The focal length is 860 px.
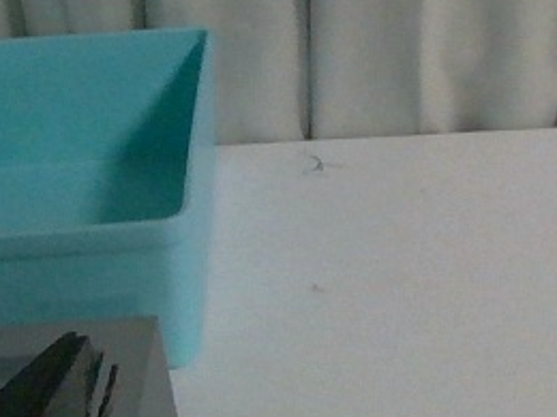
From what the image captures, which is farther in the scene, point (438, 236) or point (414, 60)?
point (414, 60)

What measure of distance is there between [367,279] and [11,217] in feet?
0.833

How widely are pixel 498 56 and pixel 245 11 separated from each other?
0.630 ft

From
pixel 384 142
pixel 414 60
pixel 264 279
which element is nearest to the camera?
pixel 264 279

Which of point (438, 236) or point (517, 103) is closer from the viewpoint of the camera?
point (438, 236)

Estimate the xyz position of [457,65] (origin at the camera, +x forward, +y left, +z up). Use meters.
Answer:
(0.635, -0.136, 0.109)

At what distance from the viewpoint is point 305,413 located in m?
0.450

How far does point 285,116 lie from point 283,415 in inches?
10.94

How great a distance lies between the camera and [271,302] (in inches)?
20.47

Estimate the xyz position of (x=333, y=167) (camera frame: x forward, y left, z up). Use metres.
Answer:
(0.639, -0.042, 0.031)

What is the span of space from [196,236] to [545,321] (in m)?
0.210

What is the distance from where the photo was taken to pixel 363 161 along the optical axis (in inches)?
25.39

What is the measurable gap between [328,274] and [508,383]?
134 mm

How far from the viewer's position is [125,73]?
61.5 cm

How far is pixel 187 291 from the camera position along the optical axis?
0.448 m

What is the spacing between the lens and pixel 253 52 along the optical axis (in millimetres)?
624

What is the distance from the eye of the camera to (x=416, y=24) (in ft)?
1.943

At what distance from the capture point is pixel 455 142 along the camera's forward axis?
658 millimetres

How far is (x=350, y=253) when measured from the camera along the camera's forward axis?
553 mm

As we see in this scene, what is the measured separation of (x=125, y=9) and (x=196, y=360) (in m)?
0.261

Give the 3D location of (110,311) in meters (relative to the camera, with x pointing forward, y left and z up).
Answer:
(0.445, 0.085, -0.052)

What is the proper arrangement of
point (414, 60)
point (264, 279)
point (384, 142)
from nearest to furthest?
point (264, 279), point (414, 60), point (384, 142)
